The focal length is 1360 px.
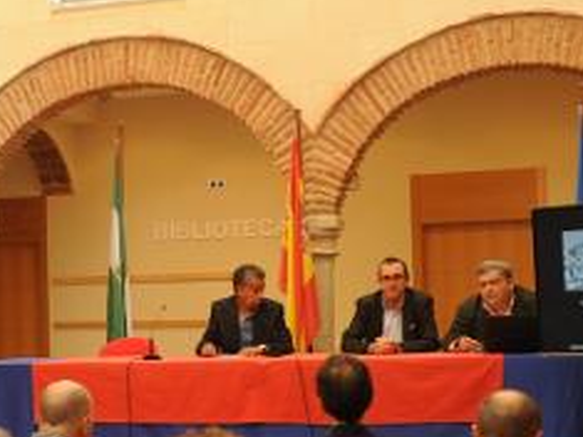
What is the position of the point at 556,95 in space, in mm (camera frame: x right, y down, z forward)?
(2218, -1027, 11896)

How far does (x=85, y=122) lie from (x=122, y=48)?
2.57 metres

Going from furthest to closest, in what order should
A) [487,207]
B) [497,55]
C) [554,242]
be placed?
[487,207] > [497,55] > [554,242]

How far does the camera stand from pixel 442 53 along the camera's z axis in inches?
394

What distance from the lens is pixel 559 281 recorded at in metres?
6.86

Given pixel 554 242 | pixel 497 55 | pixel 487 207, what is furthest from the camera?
pixel 487 207

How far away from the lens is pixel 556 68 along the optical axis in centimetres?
987

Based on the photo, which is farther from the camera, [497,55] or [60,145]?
[60,145]

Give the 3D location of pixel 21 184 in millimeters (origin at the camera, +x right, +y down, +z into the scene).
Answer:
(-2653, -337, 13176)

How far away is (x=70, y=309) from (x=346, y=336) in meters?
5.33

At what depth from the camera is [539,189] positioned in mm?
11856

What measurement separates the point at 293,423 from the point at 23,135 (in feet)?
15.3

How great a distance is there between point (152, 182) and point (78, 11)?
2.48 meters

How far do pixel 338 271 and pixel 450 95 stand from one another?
181 centimetres

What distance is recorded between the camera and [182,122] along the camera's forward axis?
41.9 ft

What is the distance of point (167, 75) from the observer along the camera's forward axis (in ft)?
34.7

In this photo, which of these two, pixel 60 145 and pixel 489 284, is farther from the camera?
pixel 60 145

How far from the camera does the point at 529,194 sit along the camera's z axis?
11.9 meters

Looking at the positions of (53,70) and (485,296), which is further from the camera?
(53,70)

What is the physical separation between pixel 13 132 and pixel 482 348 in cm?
499

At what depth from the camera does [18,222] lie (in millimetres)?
13144

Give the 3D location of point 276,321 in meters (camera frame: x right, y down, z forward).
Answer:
(-0.09, 0.63, 8.38)

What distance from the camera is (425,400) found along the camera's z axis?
7.06m
